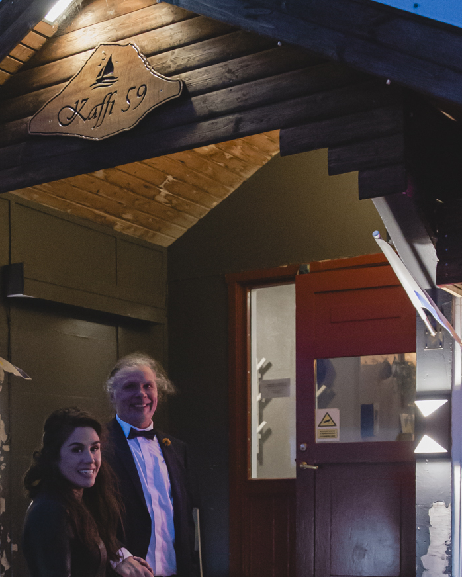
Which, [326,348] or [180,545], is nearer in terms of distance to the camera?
[180,545]

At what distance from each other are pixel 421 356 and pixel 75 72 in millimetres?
2512

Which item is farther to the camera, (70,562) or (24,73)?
(24,73)

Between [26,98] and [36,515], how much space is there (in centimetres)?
297

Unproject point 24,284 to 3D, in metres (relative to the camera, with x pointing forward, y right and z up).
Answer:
(6.12, -1.38, 0.03)

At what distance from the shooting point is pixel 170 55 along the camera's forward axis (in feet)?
16.8

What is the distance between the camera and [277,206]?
22.9 ft

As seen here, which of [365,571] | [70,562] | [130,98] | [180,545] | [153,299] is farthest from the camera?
[153,299]

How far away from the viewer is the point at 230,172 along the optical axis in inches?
274

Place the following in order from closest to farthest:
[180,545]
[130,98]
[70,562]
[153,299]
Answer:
[70,562] < [180,545] < [130,98] < [153,299]

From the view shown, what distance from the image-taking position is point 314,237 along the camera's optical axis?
6.80 metres

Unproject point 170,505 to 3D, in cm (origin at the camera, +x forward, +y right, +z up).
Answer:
(428, -28, -103)

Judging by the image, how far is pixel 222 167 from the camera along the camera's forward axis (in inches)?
268

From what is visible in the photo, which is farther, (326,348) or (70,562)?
(326,348)

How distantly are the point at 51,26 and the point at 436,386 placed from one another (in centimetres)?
299

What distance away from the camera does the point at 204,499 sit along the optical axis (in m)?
6.95

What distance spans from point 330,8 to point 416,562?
2.76 metres

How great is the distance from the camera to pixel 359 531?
619 centimetres

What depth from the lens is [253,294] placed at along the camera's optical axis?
23.8 ft

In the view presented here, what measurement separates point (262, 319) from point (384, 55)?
11.3 ft

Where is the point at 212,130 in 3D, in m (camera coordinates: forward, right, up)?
(4.90, -0.10, 0.81)

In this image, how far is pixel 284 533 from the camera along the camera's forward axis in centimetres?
670

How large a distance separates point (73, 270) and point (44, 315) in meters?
0.41
